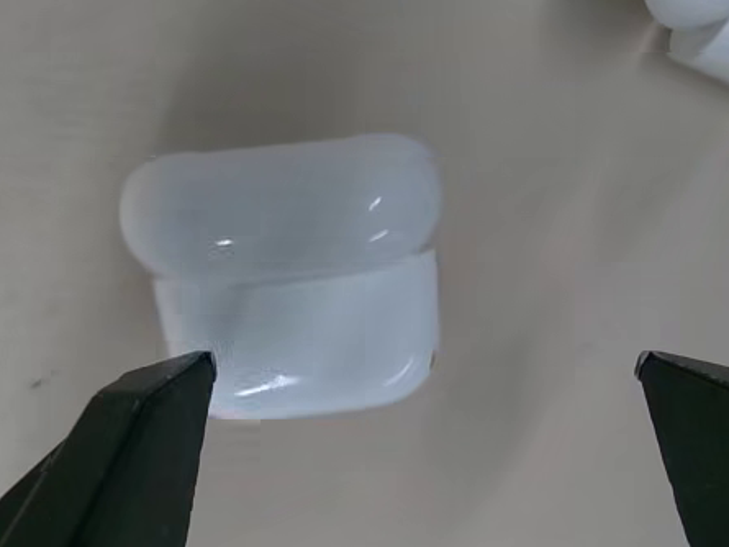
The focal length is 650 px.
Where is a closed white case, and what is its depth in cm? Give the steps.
Position in the image: (284, 284)
Edges: (157, 294), (435, 266)
Apparent size = sqrt((435 - 157)^2 + (294 - 266)^2) = 279 px
Physical size: about 4.6 cm
Depth = focal length * physical size / apparent size = 650 * 4.6 / 279 = 10.7 cm
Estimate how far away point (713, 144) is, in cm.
12.3
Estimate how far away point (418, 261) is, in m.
0.11
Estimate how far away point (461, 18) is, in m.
0.11
